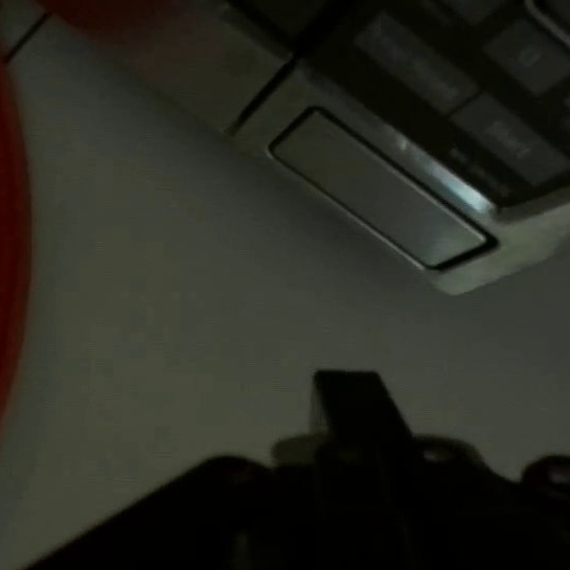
Suppose a toss meant for the long button at (485,117) hit the silver rectangular button at (332,159) instead. Did it go wide to the left or right of the target, as seen by the camera?
left
Sweeping your eyes right to left across the picture, which one do you see second, the long button at (485,117) or the silver rectangular button at (332,159)?
the silver rectangular button
